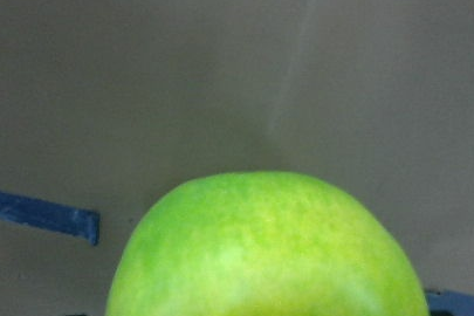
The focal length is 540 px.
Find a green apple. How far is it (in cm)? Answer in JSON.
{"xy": [265, 294], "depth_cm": 12.2}
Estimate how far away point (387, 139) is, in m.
0.164
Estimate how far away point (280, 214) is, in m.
0.137
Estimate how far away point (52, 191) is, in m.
0.168
